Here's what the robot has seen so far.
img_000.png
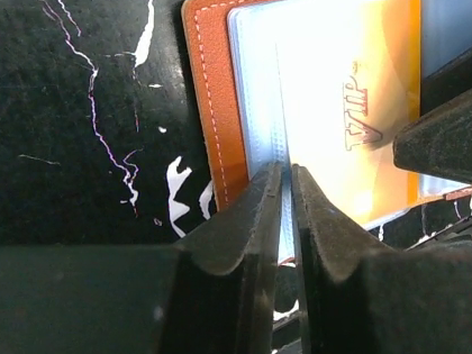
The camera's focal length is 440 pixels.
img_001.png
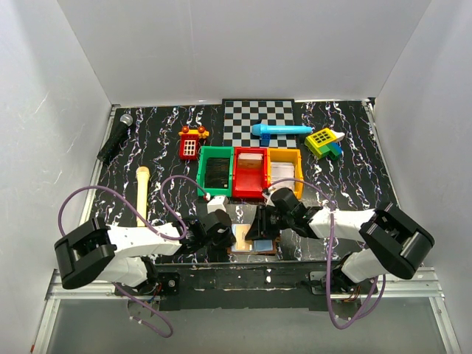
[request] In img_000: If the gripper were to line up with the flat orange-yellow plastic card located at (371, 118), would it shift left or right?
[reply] Right!
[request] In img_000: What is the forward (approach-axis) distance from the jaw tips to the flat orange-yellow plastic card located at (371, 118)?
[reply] The flat orange-yellow plastic card located at (371, 118) is 20 mm ahead.
